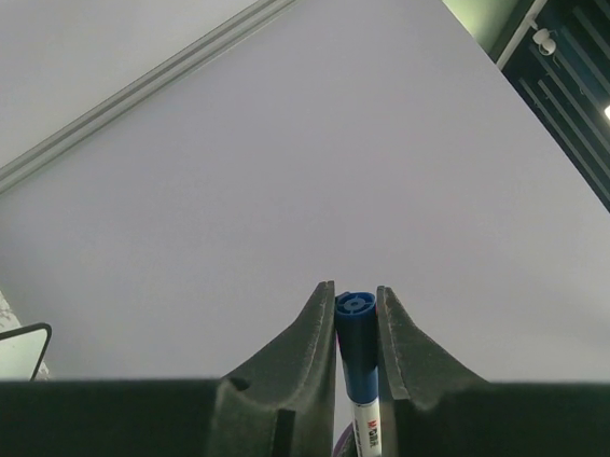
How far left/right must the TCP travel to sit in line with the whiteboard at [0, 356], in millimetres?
333 to the left

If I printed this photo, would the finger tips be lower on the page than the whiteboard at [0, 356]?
no

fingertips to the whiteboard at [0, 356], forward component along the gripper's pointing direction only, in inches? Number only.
4.1

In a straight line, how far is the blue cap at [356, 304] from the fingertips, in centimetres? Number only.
1.4

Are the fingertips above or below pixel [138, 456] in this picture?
above

